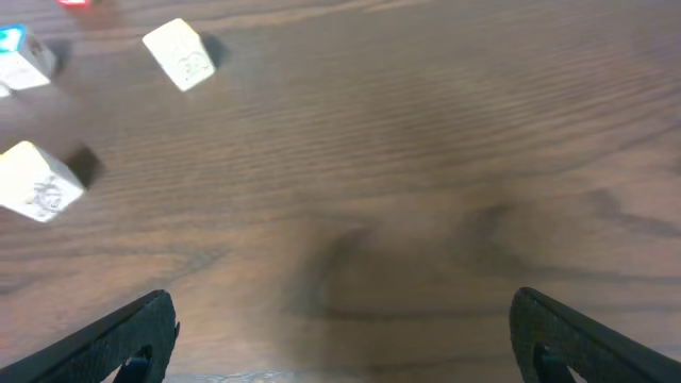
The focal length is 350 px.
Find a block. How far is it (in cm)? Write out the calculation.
Position in the image: (173, 43)
Endpoints: (161, 66), (200, 40)
Apparent span = sqrt((200 - 161)**2 + (66 - 40)**2) = 47 px
True span ~ 3.2 cm
Depth = focal length * true span / apparent span = 350 * 3.2 / 47 = 23.8 cm
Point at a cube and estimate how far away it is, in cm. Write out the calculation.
Position in the image: (27, 57)
Endpoints: (28, 30), (28, 87)
Apparent span = 87 - 30 = 57 px
True span ~ 4.1 cm
Depth = focal length * true span / apparent span = 350 * 4.1 / 57 = 25.2 cm
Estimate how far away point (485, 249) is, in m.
0.18
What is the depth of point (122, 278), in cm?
19.0
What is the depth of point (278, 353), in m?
0.17
